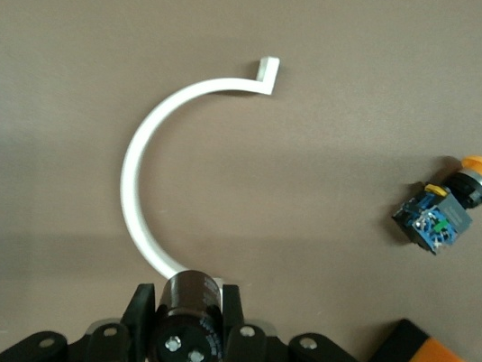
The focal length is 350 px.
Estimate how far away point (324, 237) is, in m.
0.283
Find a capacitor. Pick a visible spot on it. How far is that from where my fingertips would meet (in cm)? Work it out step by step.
Where the fingertips would meet: pixel (187, 317), depth ≈ 16.4 cm
Capacitor: pixel (185, 348), depth ≈ 12.7 cm
Forward = object depth - fingertip depth = 12.7 - 16.4 = -3.7 cm
Right of the fingertips ≈ 0.2 cm
Down from the fingertips ≈ -0.3 cm
Distance = √(forward² + right² + down²) = √((-3.7)² + 0.2² + (-0.3)²) = 3.7 cm
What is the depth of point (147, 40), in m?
0.252
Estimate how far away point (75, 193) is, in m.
0.262
